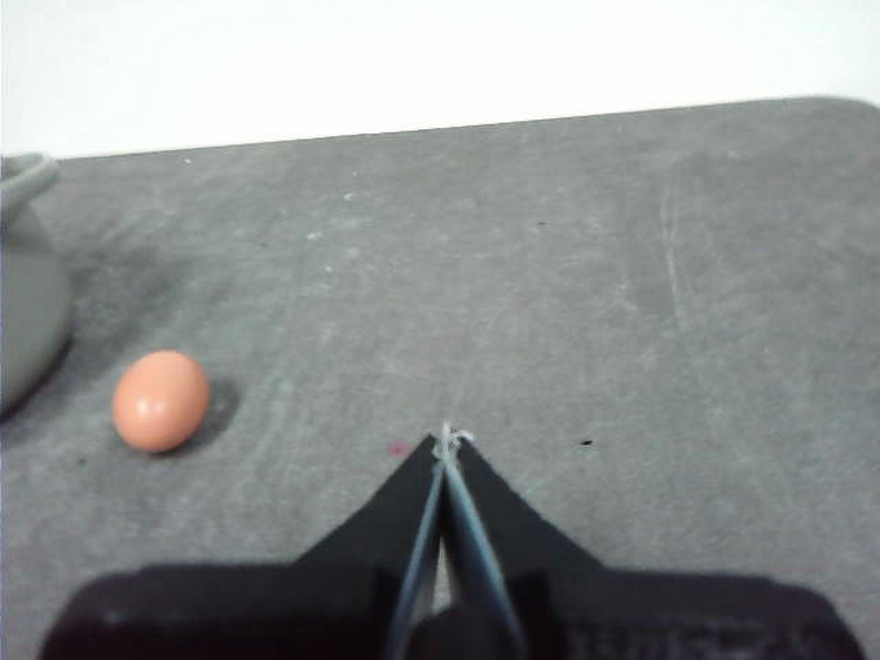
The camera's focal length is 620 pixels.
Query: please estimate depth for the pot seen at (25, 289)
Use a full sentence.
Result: The pot seen at (25, 289) lies at roughly 326 mm from the camera.
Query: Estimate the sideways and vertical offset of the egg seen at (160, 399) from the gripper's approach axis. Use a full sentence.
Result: The alignment correction needed for the egg seen at (160, 399) in the gripper's own frame is 135 mm left and 64 mm down.
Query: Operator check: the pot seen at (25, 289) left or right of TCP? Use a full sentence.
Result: To bring the tool in line with the pot seen at (25, 289), nudge it left.
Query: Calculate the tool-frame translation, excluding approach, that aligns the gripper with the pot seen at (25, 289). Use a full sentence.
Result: In the gripper frame, pointing the fingers straight at the pot seen at (25, 289) calls for a shift of 222 mm left and 27 mm down.
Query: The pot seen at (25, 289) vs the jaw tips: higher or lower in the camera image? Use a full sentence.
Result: The pot seen at (25, 289) is higher in the camera image.
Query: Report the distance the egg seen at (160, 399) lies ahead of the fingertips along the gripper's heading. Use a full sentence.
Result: In the pointing direction, the distance still to close between the jaws and the egg seen at (160, 399) is 144 mm.
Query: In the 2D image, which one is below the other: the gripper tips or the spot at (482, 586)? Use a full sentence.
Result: The spot at (482, 586) appears below the gripper tips in the 2D image.
